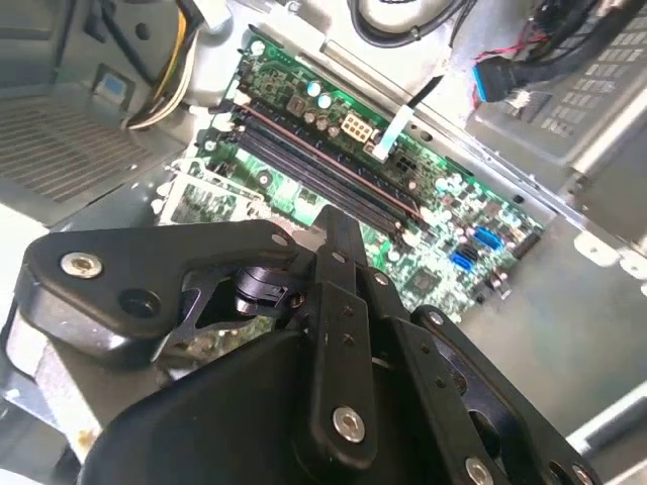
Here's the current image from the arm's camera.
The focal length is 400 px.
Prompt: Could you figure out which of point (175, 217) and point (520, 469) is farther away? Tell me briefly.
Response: Point (175, 217).

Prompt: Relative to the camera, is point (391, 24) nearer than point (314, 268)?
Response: No

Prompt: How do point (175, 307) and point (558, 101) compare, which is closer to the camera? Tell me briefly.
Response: Looks like point (175, 307).

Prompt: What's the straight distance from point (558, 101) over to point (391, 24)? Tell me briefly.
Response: Roughly 0.123 m.

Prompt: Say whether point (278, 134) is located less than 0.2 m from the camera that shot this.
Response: No

